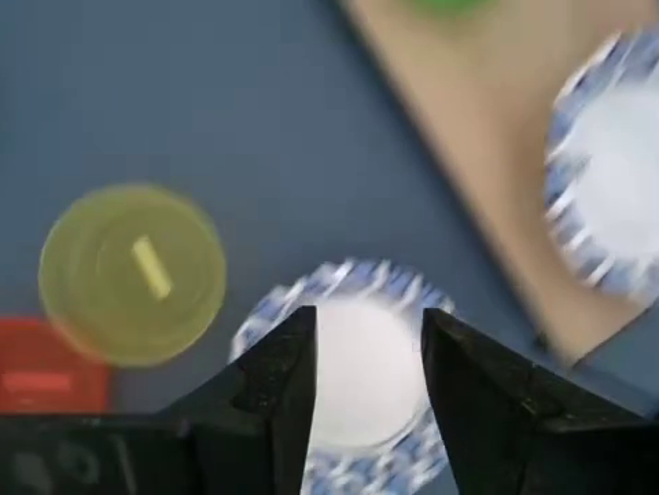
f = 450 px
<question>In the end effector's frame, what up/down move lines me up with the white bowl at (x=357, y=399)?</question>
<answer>down: 17.8 cm</answer>
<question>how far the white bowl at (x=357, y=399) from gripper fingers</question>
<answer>26.2 cm</answer>
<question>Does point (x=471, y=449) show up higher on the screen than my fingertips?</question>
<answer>no</answer>
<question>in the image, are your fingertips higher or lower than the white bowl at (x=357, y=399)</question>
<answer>higher</answer>
